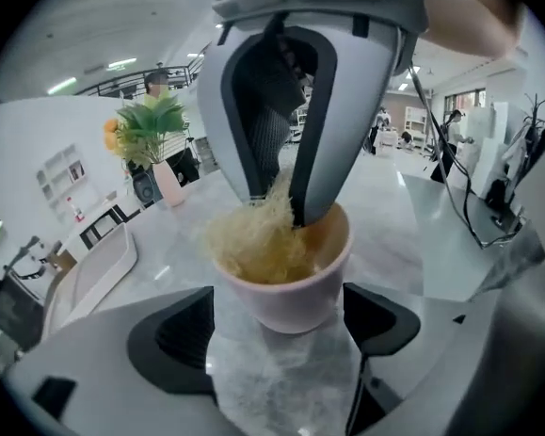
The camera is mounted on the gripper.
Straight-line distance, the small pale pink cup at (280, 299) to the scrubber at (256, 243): 32 mm.
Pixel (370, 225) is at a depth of 185 mm.
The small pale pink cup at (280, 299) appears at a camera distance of 68 mm.
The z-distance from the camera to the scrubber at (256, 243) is 72 mm.
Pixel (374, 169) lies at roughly 349 mm from the camera.
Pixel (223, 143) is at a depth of 78 mm.
